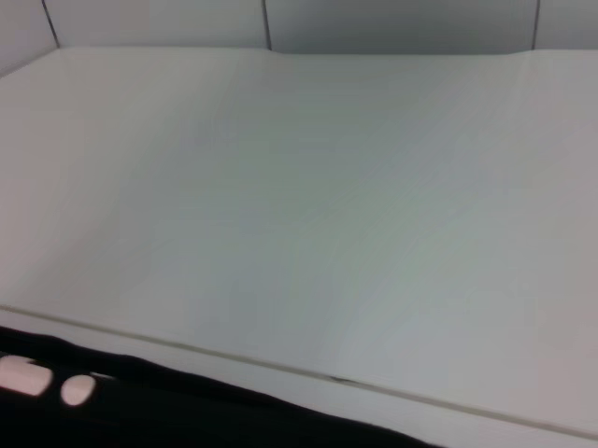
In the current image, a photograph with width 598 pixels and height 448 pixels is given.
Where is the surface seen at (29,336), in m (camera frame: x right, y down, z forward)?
(-0.197, 0.079, 0.409)

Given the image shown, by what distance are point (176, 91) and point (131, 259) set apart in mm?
399

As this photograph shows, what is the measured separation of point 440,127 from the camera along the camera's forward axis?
629mm

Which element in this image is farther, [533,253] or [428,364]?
[533,253]

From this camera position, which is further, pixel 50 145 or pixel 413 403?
pixel 50 145

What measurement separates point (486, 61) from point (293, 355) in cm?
57.9

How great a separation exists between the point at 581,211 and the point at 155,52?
74.9cm

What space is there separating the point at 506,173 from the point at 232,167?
27.5 centimetres

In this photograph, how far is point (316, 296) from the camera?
417 millimetres

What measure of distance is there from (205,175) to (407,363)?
322 millimetres

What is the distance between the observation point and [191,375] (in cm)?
36.4

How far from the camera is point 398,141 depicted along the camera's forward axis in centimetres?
61.0

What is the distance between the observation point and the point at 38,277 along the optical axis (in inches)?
18.57

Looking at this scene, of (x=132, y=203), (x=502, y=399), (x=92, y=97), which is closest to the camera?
(x=502, y=399)

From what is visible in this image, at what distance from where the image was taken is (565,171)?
526mm

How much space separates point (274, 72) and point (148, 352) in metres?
0.551

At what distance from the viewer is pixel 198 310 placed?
41.7 centimetres

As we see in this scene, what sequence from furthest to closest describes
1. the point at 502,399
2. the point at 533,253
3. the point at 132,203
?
the point at 132,203 → the point at 533,253 → the point at 502,399

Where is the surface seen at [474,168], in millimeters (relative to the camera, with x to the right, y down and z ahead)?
(163, -56, 547)

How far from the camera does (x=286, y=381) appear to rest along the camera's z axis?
354 millimetres

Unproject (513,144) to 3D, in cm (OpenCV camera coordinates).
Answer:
(21.2, -8.3, 57.9)

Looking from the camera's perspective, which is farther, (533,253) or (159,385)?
(533,253)

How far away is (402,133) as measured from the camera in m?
0.627
